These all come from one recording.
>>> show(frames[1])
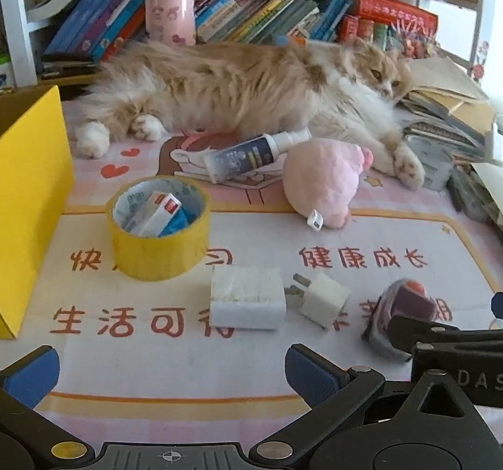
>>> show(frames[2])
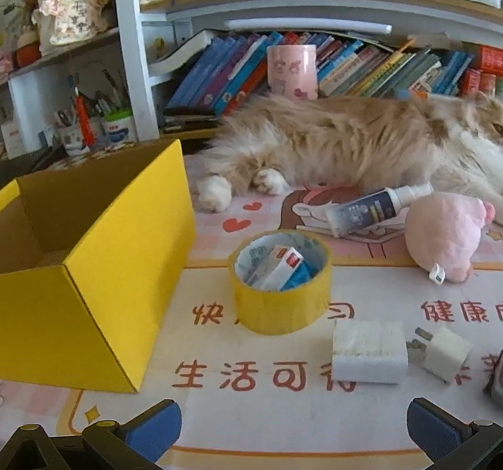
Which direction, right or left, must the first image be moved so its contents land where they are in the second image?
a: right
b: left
a

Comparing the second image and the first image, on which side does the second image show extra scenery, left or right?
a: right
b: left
b

